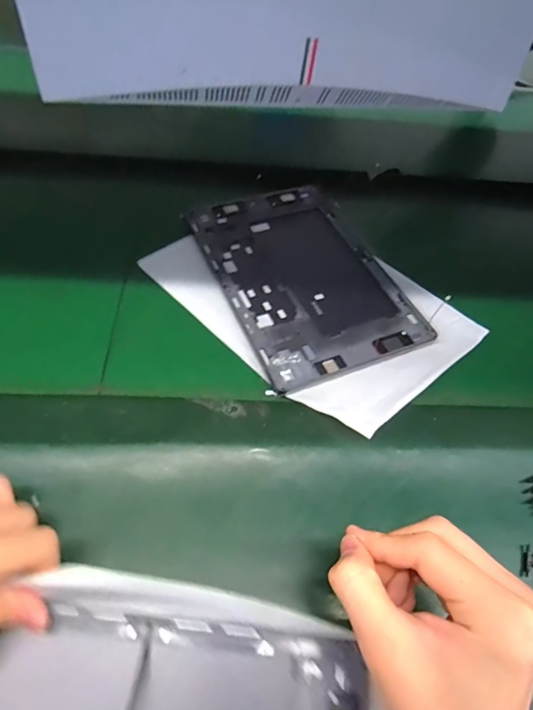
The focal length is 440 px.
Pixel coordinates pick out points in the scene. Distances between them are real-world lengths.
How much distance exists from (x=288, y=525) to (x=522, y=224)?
1.627 ft

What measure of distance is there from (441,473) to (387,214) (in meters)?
0.333

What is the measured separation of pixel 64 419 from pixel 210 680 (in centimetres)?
19.9

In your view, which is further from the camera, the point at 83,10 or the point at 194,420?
the point at 83,10

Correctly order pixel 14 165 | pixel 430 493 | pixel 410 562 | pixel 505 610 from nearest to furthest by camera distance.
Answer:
pixel 505 610, pixel 410 562, pixel 430 493, pixel 14 165

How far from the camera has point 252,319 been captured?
1.331ft

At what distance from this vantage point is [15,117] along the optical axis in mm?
621

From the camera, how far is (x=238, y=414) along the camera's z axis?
33.9 cm

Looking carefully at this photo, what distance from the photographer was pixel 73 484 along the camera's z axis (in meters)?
0.305

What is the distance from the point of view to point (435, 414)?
357 millimetres

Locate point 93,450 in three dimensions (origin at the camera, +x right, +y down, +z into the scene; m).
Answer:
(-0.127, 0.070, 0.318)

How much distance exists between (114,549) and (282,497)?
11.8 centimetres

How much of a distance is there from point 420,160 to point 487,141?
0.383 feet

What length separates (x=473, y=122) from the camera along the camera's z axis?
2.561 ft

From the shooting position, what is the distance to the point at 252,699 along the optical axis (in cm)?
24.6

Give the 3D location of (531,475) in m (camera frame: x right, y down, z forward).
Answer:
(0.203, 0.092, 0.334)

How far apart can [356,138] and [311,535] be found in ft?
2.397

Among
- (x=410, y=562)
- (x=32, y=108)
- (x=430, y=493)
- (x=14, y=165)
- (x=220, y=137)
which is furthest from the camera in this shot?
(x=220, y=137)

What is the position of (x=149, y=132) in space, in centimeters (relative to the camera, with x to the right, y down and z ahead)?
(-19.0, -36.2, 70.8)

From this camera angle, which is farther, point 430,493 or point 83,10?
point 83,10

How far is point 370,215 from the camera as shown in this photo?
0.525m

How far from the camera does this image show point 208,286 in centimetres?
42.5

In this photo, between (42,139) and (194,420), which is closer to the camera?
(194,420)
